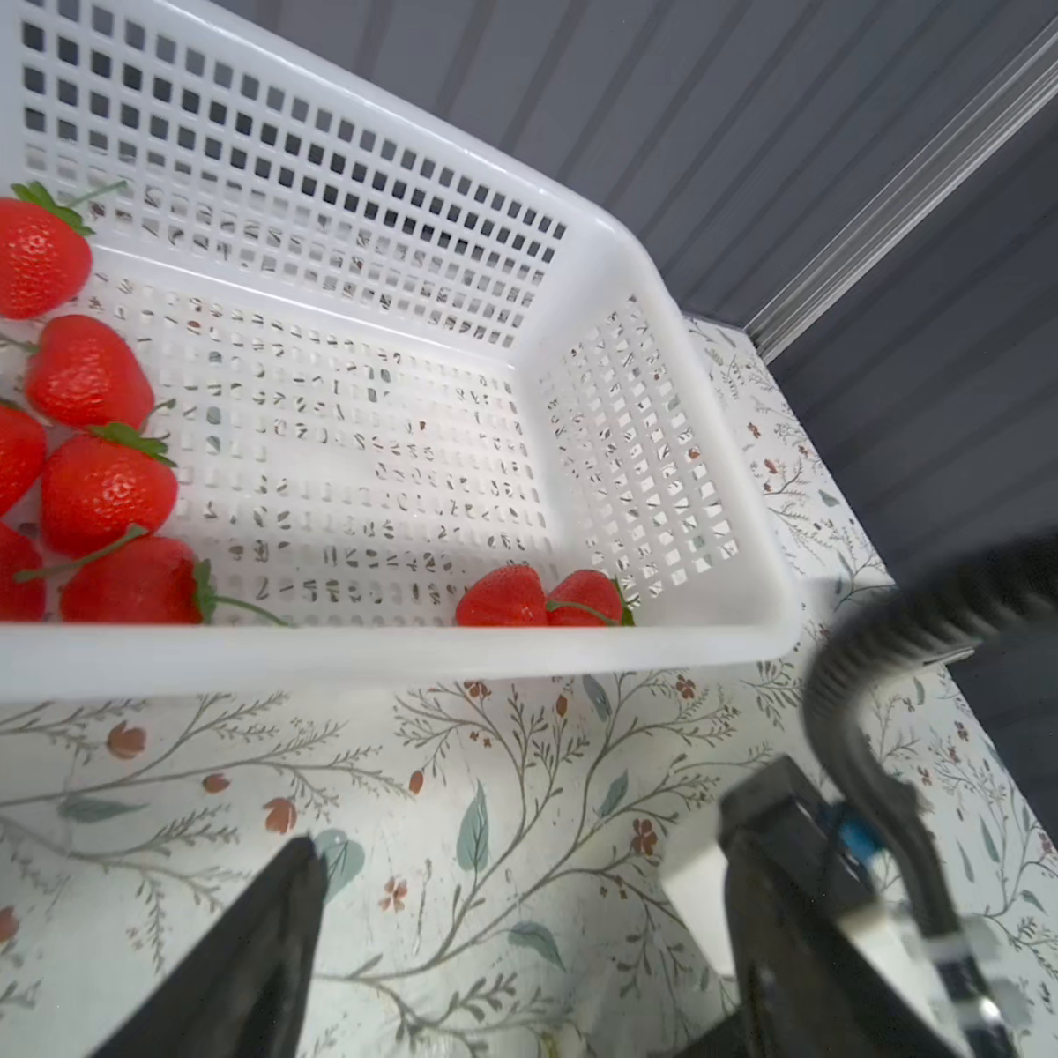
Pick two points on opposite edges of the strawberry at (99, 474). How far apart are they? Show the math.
Actual span ≈ 3.6 cm
Edge pixels: (84, 433), (121, 535)
Apparent span = sqrt((121 - 84)^2 + (535 - 433)^2) = 109 px
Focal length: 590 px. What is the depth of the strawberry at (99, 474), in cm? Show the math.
Distance = focal length * actual span / apparent span = 590 * 3.6 / 109 = 19.5 cm
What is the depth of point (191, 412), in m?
0.265
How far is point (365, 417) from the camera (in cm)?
31.3
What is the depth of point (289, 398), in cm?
29.4
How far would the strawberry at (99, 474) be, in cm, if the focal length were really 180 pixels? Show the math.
Distance = focal length * actual span / apparent span = 180 * 3.6 / 109 = 5.9 cm
